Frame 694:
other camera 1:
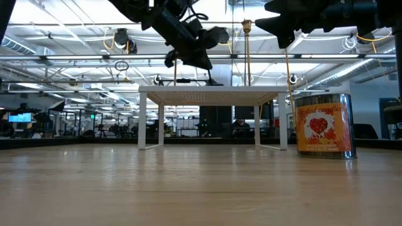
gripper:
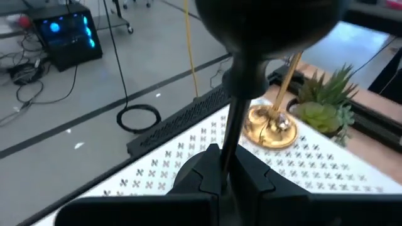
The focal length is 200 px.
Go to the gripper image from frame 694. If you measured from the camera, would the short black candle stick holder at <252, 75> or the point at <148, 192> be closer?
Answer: The short black candle stick holder at <252, 75> is nearer the lens.
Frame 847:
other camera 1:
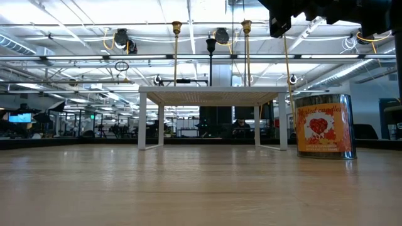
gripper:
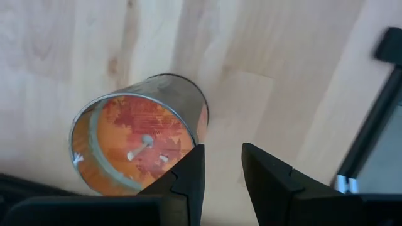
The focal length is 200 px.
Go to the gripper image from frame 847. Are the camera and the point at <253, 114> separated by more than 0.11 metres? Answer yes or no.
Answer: Yes.
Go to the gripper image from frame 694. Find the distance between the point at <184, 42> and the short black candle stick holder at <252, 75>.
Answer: About 2.70 metres apart.
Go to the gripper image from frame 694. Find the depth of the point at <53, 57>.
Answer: It's roughly 1.88 metres from the lens.
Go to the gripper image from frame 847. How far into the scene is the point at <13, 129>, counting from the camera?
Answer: Estimated at 0.23 metres.
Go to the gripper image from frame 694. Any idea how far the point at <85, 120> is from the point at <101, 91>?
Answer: Just about 0.35 metres.
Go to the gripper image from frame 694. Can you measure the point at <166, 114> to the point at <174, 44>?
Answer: That's roughly 1.23 metres.
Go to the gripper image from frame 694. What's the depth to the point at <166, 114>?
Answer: It's roughly 1.65 metres from the lens.
